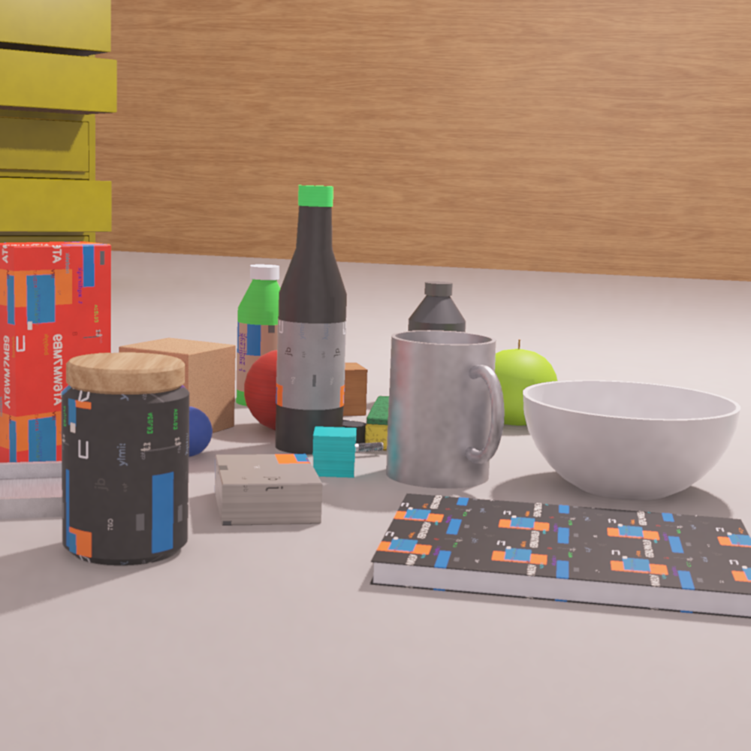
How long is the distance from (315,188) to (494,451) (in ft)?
0.91

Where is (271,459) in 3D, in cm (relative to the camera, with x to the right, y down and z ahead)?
(-7.8, 6.3, 89.2)

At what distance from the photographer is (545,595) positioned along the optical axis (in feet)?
2.29

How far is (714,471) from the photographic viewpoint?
1.03 metres

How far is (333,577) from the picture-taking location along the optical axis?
0.72 meters

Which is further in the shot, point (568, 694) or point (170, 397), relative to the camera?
point (170, 397)

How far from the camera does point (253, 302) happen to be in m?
1.23

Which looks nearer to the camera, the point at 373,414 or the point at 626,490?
the point at 626,490

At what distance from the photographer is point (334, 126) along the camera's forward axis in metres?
3.33

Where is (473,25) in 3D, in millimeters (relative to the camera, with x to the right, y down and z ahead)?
(265, -945, 3224)

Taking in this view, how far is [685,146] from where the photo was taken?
3.18m

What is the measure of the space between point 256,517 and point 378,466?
20.1cm

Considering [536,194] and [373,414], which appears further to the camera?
[536,194]

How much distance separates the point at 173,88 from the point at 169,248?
451mm

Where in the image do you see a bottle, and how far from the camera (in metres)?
(310, 330), 1.020 metres

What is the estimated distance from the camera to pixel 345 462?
3.155 feet

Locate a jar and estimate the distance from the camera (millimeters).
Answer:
[125,458], 714 millimeters

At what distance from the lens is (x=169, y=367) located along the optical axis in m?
0.73

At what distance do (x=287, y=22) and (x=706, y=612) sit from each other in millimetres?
2881
